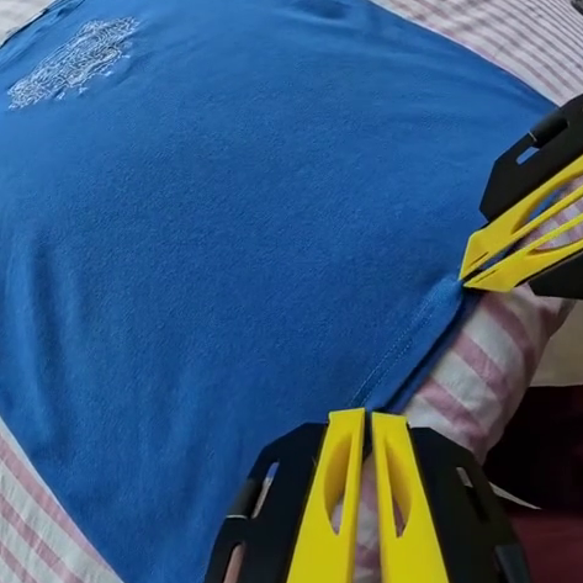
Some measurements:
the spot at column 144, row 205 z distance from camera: 25.5 centimetres
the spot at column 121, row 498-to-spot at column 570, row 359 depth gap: 79.1 centimetres
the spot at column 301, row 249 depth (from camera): 24.2 centimetres
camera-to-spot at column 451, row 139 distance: 28.0 centimetres
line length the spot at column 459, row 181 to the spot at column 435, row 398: 17.6 centimetres
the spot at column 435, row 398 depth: 20.9 centimetres
